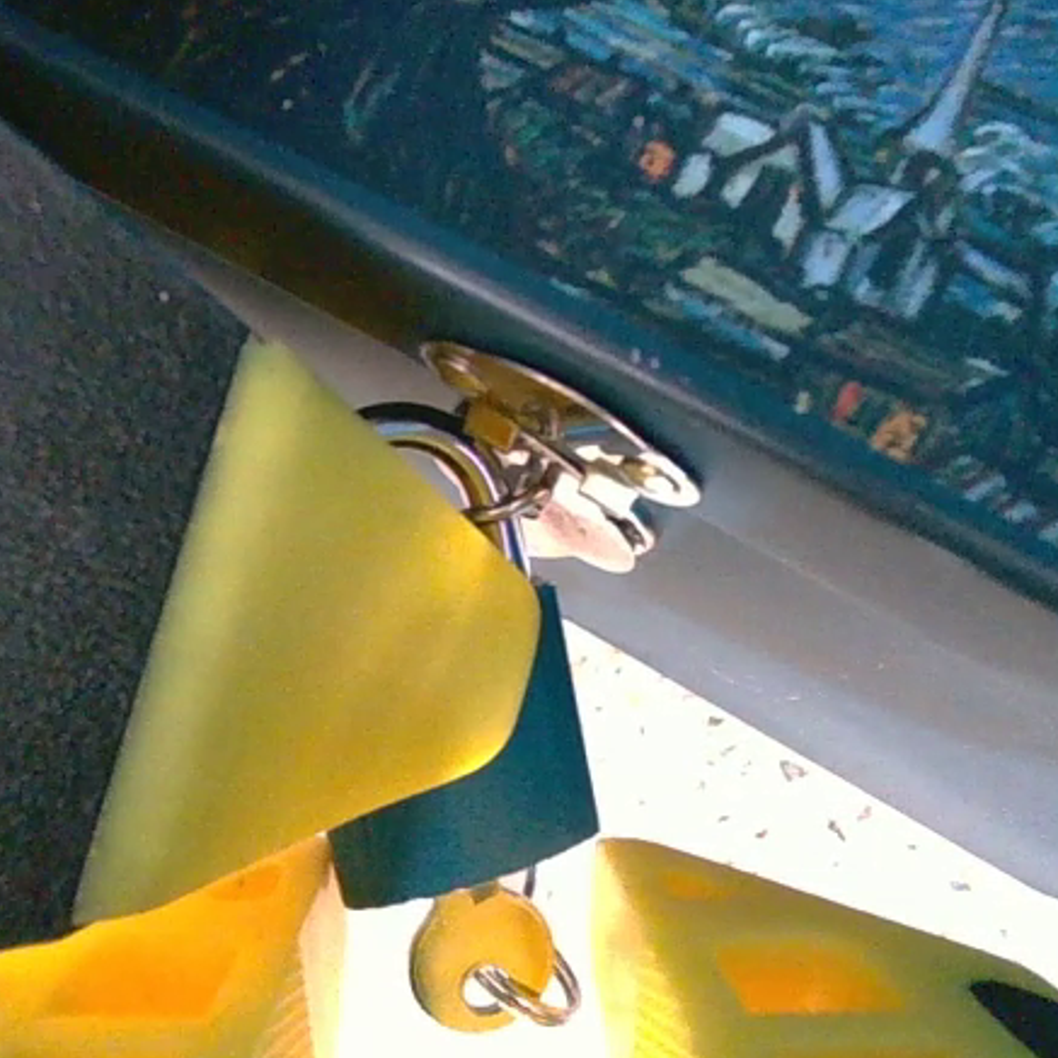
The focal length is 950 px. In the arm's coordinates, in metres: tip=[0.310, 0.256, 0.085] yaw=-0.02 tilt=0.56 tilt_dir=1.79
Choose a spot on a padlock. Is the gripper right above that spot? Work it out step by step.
Padlock: pixel (516, 812)
Spot straight below the gripper: (467, 884)
Gap right in the picture: about 0.006 m
Gap up in the picture: about 0.009 m
Picture right, in the arm's axes = (cos(yaw), sin(yaw)) = (cos(-0.02), sin(-0.02)) = (1.000, -0.020)
Picture up, in the arm's axes = (-sin(yaw), cos(yaw)) = (0.020, 1.000)
Move = gap right * picture right + gap up * picture up = 0.006 * (1.000, -0.020) + 0.009 * (0.020, 1.000) = (0.006, 0.009) m
New position = tip + move = (0.310, 0.256) + (0.006, 0.009) = (0.316, 0.265) m
Distance to move = sqrt(0.006^2 + 0.009^2) = 0.011 m
Lined up (within 0.02 m)? 0.011 < 0.02, so yes
